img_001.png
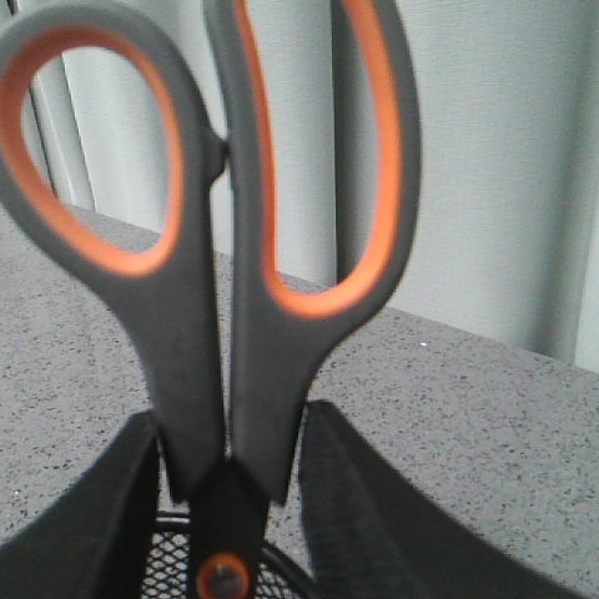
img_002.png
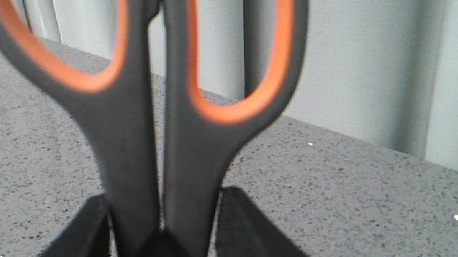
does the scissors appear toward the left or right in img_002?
Left.
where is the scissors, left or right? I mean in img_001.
Left.
